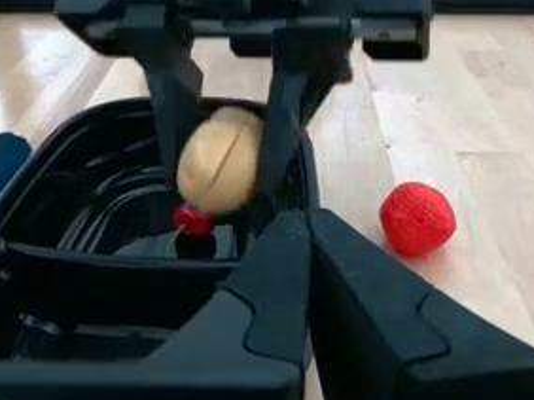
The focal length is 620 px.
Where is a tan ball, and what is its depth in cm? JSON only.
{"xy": [216, 163], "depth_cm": 27.0}
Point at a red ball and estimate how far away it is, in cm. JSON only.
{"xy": [415, 211], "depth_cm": 32.3}
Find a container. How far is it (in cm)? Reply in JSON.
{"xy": [74, 285], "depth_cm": 27.8}
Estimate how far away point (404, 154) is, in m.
0.423
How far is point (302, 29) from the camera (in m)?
0.277
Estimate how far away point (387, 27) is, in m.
0.276
